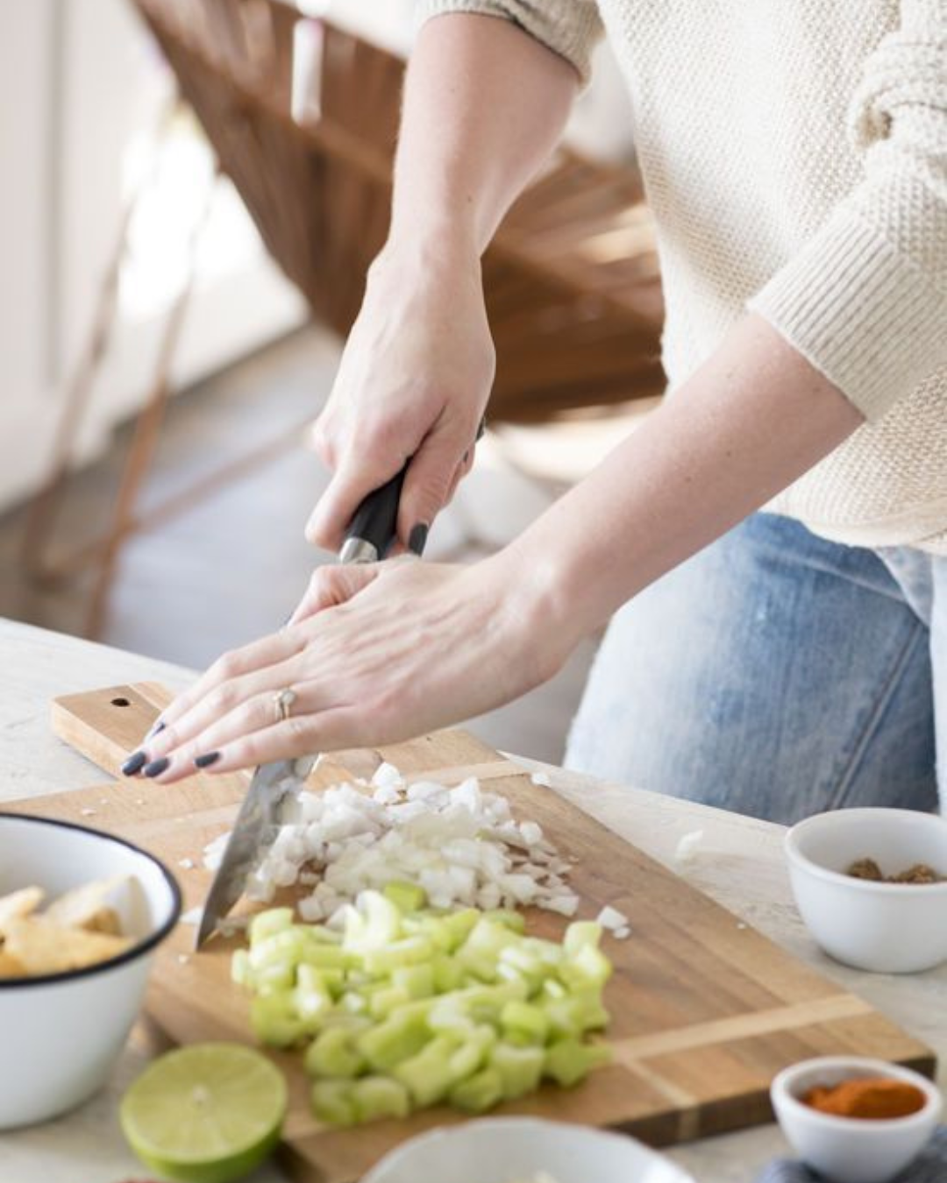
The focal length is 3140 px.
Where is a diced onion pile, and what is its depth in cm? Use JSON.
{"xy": [409, 849], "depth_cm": 135.3}
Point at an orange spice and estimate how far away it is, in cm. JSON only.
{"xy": [866, 1098], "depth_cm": 116.4}
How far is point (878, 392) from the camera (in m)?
1.358
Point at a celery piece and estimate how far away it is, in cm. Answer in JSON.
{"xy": [574, 1060], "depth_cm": 119.1}
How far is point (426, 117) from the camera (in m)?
1.644
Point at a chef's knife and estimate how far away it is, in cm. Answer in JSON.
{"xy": [293, 774], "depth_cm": 136.9}
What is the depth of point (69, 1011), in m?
1.145
